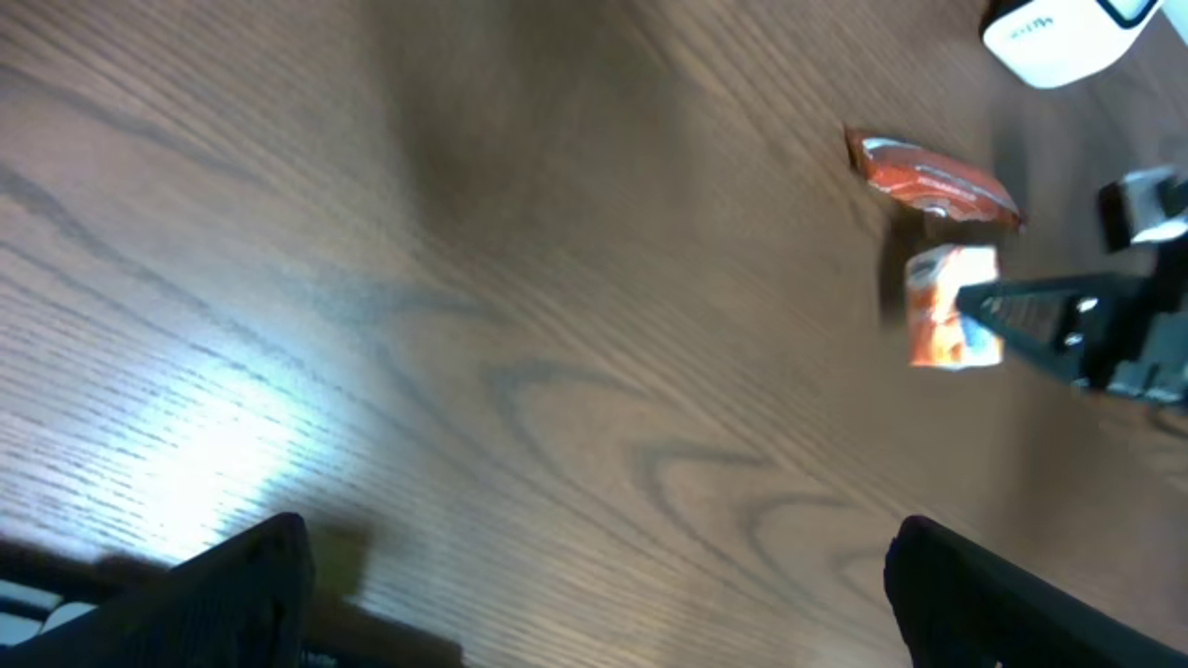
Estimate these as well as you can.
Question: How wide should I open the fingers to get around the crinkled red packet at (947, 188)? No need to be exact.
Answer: 4 cm.

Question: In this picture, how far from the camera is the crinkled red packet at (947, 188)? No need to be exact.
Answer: 44 cm.

